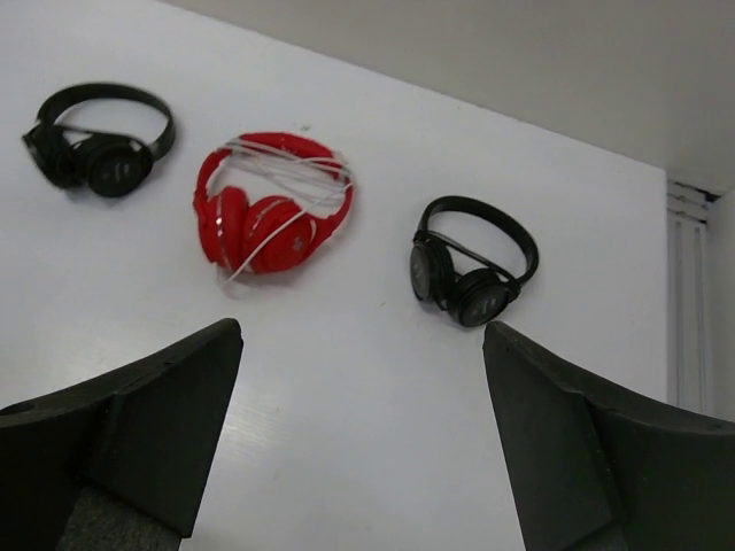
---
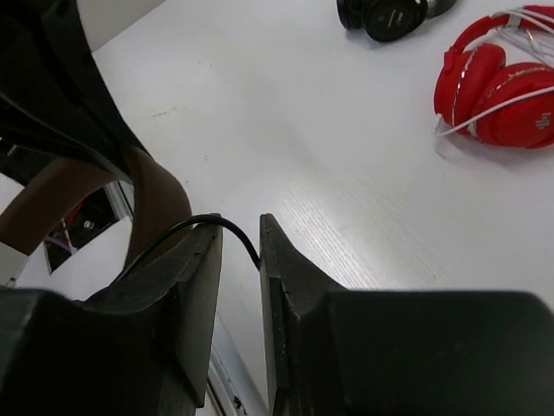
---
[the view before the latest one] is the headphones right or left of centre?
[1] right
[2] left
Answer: [2]
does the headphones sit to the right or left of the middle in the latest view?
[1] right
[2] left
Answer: [1]
